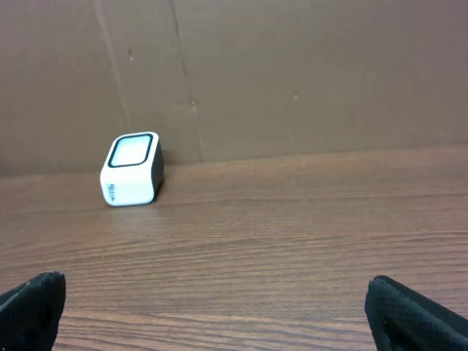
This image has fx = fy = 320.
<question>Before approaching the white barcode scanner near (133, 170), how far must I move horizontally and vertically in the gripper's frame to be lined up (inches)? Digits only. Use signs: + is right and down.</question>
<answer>(-5.4, 5.3)</answer>
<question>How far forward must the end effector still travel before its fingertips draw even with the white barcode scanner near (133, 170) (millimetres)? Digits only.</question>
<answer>395</answer>
